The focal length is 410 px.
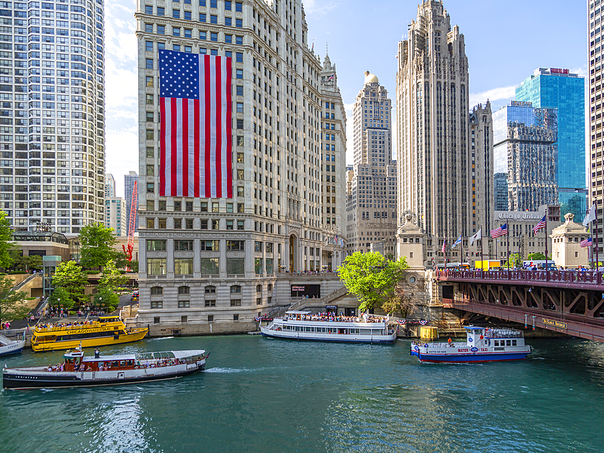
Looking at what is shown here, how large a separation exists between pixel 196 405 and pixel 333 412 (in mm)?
13711

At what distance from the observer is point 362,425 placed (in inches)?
1445

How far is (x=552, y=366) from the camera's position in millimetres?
54924

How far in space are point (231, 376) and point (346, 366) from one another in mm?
14877

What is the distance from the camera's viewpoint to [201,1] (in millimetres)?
79795

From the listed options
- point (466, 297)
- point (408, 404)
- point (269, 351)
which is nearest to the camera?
point (408, 404)

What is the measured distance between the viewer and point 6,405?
1641 inches

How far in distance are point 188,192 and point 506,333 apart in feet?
188

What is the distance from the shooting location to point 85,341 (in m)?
63.8

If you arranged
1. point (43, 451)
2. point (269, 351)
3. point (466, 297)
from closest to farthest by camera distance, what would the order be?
point (43, 451)
point (269, 351)
point (466, 297)

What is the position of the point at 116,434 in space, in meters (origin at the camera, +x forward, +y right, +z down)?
(35.06, -15.73, 17.64)

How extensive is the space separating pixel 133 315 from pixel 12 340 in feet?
65.3

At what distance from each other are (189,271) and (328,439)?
49544 mm

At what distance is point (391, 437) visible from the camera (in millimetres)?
34468

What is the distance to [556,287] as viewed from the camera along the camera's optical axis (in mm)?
43020

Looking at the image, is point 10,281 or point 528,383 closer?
point 528,383

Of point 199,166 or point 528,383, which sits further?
point 199,166

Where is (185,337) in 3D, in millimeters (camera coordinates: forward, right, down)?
(70100, -19791, 18872)

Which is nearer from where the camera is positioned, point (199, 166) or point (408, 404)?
point (408, 404)

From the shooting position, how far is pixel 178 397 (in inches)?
1714

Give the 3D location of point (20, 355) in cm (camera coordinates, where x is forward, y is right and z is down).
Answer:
(5957, -4060, 1866)

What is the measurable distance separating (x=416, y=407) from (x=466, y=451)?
8417 mm

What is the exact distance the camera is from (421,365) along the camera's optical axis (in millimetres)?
55318
